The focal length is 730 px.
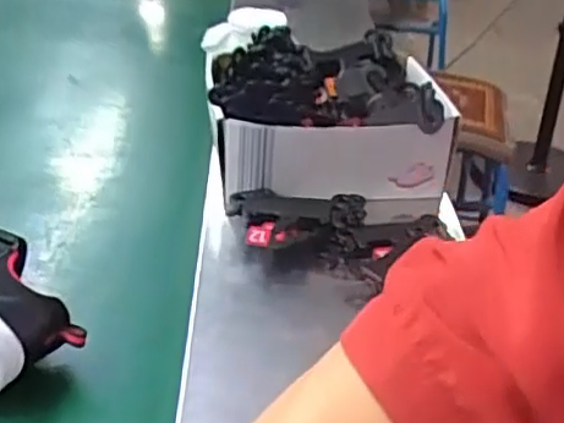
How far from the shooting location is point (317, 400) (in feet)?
0.785

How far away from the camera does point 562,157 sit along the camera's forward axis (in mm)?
2582

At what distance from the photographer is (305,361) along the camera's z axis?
1.778 feet

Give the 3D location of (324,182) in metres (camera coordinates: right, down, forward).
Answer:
(0.042, -0.028, 0.715)

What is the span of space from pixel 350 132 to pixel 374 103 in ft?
0.177

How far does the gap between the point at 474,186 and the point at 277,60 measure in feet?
2.834

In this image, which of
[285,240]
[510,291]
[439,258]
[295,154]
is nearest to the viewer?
[510,291]

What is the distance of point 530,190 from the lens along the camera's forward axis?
2.506m

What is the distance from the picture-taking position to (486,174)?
4.826 ft

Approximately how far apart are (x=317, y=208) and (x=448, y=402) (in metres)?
0.439

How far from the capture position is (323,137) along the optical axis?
2.215 ft

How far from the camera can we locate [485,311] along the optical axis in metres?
0.227

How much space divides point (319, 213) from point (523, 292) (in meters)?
0.432

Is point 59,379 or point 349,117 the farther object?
point 349,117

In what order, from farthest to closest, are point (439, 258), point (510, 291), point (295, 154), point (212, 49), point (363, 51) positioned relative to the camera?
1. point (212, 49)
2. point (363, 51)
3. point (295, 154)
4. point (439, 258)
5. point (510, 291)

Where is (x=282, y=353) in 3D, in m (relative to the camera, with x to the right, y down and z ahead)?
(0.000, 0.105, 0.541)

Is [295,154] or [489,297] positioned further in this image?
[295,154]

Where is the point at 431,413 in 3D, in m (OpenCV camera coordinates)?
(0.047, 0.064, 0.227)

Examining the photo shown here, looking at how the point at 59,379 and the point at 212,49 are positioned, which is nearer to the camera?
the point at 59,379

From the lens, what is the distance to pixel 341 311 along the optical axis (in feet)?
1.960

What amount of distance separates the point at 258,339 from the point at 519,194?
2172 millimetres

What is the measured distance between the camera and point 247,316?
0.560 metres

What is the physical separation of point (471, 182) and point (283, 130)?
845 mm
